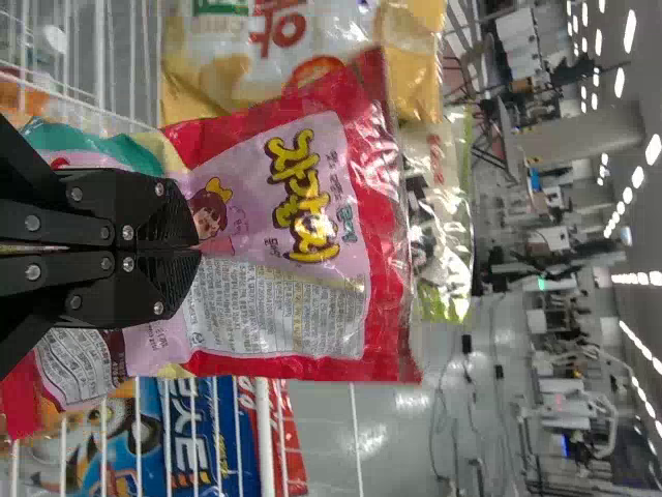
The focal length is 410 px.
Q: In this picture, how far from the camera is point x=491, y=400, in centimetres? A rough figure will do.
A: 413 cm.
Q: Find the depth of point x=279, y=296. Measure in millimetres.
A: 186 mm.
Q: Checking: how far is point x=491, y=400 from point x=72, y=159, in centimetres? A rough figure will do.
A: 460 cm.
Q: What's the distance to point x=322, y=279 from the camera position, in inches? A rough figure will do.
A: 7 in.
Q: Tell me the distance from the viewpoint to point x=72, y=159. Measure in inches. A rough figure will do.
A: 7 in.
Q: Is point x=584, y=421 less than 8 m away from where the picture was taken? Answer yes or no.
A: Yes.
